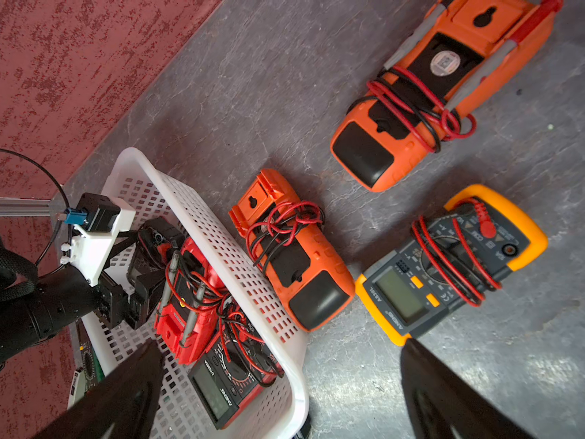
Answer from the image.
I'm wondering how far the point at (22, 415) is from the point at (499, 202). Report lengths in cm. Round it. Measured point to point, the point at (499, 202) and the point at (22, 415) are 94 cm apart.
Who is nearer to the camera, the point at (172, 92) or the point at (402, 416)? Of the point at (172, 92) and the point at (402, 416), the one in front from the camera's view is the point at (402, 416).
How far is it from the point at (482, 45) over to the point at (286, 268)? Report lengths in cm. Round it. The estimated distance from the point at (286, 268) to the point at (482, 45) is 24 cm.
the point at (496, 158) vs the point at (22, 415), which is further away Looking at the point at (496, 158) and the point at (22, 415), the one further back is the point at (22, 415).
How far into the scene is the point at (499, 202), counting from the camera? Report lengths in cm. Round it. The z-distance from the camera to the point at (499, 202) is 19 cm.
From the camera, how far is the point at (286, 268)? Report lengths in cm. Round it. The point at (286, 268) is at a depth of 26 cm.
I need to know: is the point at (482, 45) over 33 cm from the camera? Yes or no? no
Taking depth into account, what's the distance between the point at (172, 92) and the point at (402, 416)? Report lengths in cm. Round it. The 3D distance between the point at (172, 92) and the point at (402, 416) comes to 53 cm.
